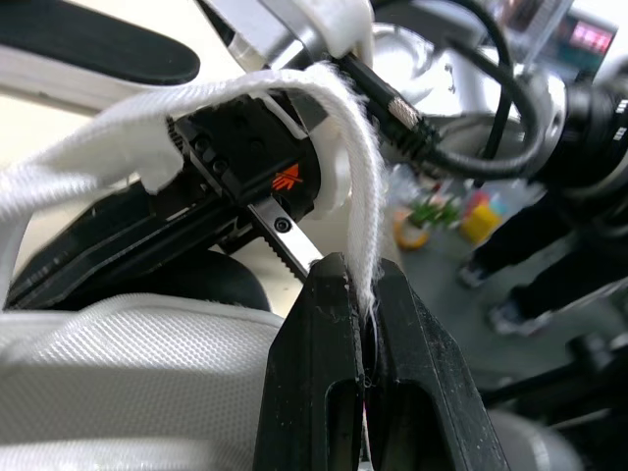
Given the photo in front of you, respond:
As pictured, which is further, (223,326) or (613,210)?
(613,210)

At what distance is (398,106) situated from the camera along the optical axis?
0.288 ft

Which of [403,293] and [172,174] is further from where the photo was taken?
[172,174]

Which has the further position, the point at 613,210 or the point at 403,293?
the point at 613,210

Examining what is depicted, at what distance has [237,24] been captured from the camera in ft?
0.288

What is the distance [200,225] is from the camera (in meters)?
0.129

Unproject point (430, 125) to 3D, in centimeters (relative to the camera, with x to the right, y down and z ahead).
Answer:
(2.6, -2.6, 8.8)

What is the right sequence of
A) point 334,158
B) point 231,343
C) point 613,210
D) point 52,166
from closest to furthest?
point 52,166 < point 231,343 < point 334,158 < point 613,210

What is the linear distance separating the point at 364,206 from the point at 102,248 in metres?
0.084

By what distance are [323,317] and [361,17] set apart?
0.219ft

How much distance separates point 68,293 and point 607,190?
0.273m

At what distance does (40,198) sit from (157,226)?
2.25 inches

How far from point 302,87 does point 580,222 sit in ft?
0.836

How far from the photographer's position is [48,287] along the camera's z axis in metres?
0.109

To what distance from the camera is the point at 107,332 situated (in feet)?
0.295

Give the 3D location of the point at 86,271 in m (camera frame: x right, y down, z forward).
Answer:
(-0.066, 0.010, 0.111)

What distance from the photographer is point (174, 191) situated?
127 mm

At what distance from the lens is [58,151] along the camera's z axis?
6.5 cm

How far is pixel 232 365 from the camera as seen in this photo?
0.307 feet

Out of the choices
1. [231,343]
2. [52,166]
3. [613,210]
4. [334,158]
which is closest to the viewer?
[52,166]

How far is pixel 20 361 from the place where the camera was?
0.266 feet

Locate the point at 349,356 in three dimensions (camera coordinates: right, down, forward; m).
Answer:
(0.005, 0.019, 0.060)

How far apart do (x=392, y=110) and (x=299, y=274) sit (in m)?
0.064
